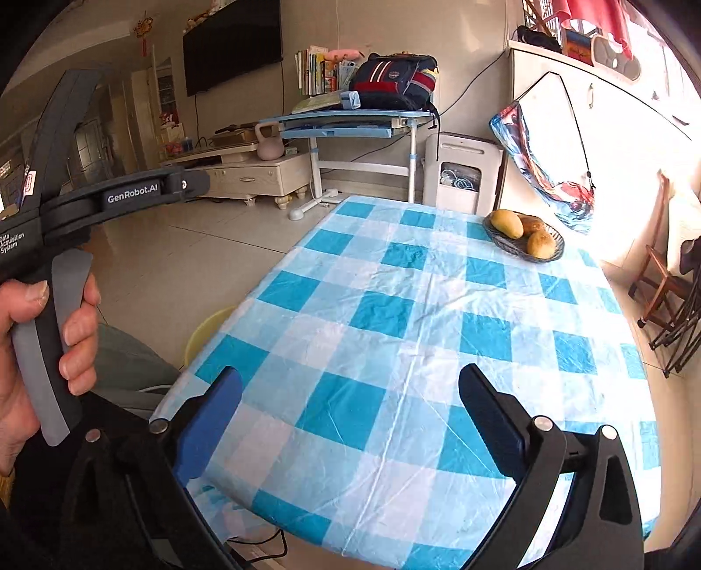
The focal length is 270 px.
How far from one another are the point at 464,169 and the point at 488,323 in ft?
3.62

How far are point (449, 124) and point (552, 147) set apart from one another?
22.45 inches

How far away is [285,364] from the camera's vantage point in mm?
227

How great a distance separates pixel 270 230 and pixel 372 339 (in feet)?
4.13

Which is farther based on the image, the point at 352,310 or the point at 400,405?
the point at 352,310

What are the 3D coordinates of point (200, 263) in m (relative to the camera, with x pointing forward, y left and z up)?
(1.171, 0.736, 0.151)

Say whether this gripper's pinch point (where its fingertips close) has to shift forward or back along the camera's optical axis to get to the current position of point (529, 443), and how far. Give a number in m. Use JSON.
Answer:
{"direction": "back", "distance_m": 0.072}

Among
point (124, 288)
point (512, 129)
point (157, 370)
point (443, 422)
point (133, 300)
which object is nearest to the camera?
point (443, 422)

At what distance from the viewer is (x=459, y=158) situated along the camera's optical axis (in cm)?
103.9

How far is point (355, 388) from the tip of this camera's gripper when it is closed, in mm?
87

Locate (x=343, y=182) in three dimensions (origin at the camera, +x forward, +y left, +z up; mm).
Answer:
(1680, 52, 741)

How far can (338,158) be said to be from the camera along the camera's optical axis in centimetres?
154.8

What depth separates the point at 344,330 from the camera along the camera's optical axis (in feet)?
0.84

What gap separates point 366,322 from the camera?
0.26 metres

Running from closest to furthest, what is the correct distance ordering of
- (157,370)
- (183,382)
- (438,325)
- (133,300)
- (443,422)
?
(443,422) → (183,382) → (438,325) → (157,370) → (133,300)

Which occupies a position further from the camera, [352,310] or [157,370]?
[157,370]

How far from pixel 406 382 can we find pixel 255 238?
128.0cm

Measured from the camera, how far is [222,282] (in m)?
1.04

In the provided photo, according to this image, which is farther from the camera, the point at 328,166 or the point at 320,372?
the point at 328,166

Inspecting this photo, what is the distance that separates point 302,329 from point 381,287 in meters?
0.10

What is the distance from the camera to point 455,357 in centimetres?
22.5

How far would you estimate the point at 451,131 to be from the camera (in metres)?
1.17

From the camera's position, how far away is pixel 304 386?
209mm

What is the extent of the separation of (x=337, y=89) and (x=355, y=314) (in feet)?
4.78

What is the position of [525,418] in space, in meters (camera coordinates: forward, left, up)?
(0.066, -0.056, -0.040)

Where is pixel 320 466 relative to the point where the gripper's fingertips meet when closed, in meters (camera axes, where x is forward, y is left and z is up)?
(0.029, 0.022, -0.082)

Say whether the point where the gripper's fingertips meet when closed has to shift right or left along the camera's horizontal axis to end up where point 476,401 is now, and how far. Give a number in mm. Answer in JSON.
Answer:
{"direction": "right", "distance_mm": 46}
